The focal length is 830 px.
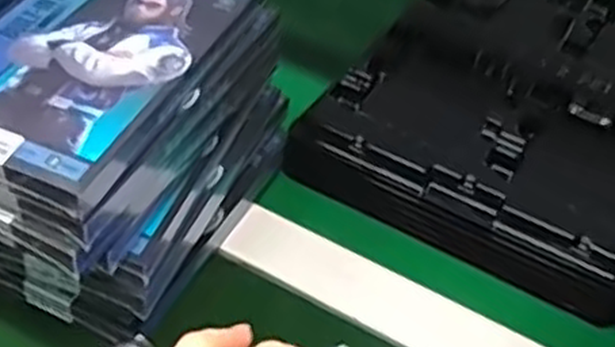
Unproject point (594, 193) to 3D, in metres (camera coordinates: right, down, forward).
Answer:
(0.172, 0.012, 0.499)

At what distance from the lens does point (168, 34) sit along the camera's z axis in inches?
14.90

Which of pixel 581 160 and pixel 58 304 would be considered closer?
pixel 58 304

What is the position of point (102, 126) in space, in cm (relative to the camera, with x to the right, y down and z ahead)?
(-8.2, -1.9, 33.2)

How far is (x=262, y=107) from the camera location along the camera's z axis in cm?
47.8

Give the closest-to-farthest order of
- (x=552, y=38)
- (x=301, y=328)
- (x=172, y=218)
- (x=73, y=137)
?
(x=73, y=137), (x=172, y=218), (x=301, y=328), (x=552, y=38)

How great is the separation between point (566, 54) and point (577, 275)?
0.595 ft

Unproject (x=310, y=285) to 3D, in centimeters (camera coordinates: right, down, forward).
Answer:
(0.2, 6.1, 45.8)

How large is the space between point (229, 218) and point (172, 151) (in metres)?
0.116

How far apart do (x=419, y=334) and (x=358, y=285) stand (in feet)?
0.140

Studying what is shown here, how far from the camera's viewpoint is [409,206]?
0.483 metres

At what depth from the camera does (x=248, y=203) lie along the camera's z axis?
1.601 feet

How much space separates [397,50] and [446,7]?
0.233 feet

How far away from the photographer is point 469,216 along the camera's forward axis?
467mm

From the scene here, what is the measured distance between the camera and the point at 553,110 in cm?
52.5

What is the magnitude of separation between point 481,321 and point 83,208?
0.223 meters

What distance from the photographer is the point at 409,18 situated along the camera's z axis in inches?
22.39

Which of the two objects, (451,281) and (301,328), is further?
(451,281)

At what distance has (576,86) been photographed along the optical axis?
1.762ft

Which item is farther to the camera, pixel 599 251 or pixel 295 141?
pixel 295 141

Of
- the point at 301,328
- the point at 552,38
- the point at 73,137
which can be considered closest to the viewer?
the point at 73,137

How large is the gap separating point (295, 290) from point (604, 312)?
0.166 metres

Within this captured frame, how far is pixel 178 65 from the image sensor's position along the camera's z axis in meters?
0.364
